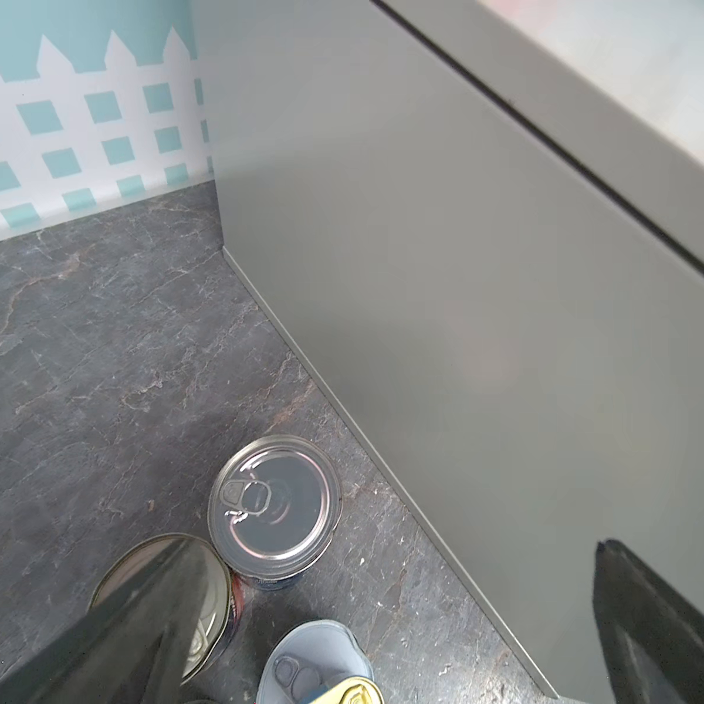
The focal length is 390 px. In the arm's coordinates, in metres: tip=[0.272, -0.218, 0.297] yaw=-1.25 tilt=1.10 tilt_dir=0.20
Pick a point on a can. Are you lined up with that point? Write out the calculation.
Can: at (276, 492)
Spot straight below the gripper: (311, 618)
Error right in the picture ~ -0.038 m
Error up in the picture ~ 0.063 m
Picture right, in the arm's axes = (cos(yaw), sin(yaw)) = (cos(-1.25), sin(-1.25)) = (0.315, -0.949)
Picture up, in the arm's axes = (-sin(yaw), cos(yaw)) = (0.949, 0.315)
Move = error right * picture right + error up * picture up = -0.038 * (0.315, -0.949) + 0.063 * (0.949, 0.315) = (0.048, 0.056) m
Target = tip + move = (0.272, -0.218) + (0.048, 0.056) = (0.320, -0.162) m
Distance to move = sqrt(0.048**2 + 0.056**2) = 0.074 m
Lined up (within 0.02 m)? 0.074 >= 0.02, so no
